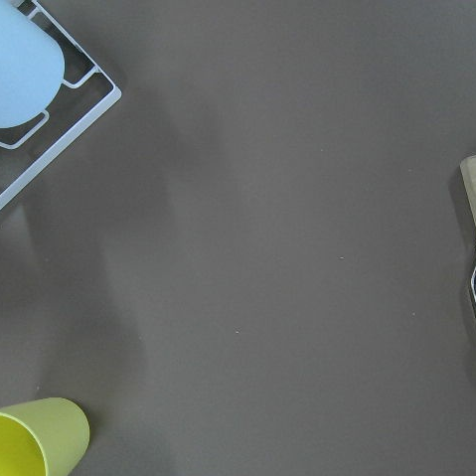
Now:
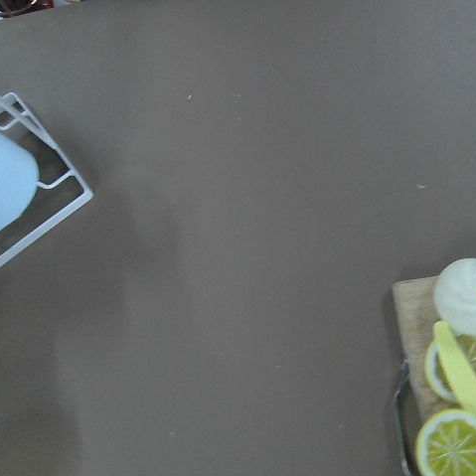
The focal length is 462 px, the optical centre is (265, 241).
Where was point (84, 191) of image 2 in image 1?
[113, 88]
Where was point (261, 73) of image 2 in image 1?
out of view
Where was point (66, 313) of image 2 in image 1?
[109, 220]
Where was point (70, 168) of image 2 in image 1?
[94, 64]
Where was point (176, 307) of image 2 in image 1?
[226, 205]
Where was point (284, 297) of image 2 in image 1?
[342, 185]
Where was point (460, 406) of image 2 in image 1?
out of view
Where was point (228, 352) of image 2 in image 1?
[286, 247]
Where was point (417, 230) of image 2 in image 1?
out of view
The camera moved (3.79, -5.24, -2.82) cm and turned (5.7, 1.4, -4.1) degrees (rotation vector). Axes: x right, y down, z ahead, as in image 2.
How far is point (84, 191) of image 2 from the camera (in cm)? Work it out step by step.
Same point in image 1: (113, 88)
Lens distortion: small
Without the rotation = (113, 88) rotated by (-5.7, -1.4, 4.1) degrees = (114, 126)
Disparity in y = 126 - 191 = -65 px
Pixels from centre = 126 - 241 = -115 px
Depth = (focal length · move down - pixels from centre · move ahead) / disparity = (462 · (-5.24) - (-115) · (-2.82)) / (-65) = (-2420.88 - 324.3) / (-65) = -2745.18 / (-65) = 42.2 cm
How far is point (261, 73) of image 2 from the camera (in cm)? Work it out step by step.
Same point in image 1: out of view, so can't triangulate
Depth by eye ≈ 44.9 cm
